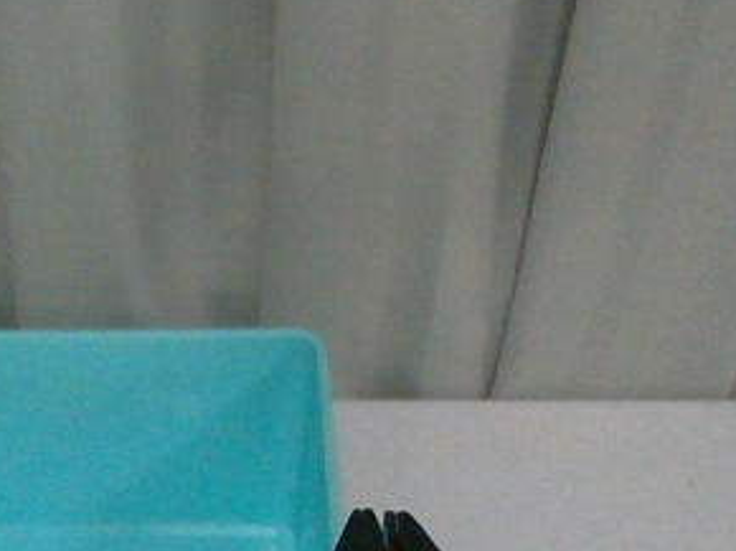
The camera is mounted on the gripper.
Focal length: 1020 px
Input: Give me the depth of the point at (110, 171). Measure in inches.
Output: 17.5 in, roughly.
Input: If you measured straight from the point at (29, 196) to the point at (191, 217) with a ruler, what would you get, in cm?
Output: Roughly 7.7 cm in a straight line.
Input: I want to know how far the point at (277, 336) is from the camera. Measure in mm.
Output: That's 413 mm.
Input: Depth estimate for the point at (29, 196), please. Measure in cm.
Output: Looks like 45.3 cm.
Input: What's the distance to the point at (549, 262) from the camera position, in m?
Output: 0.503 m, roughly.
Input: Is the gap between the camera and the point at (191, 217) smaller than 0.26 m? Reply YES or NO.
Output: NO
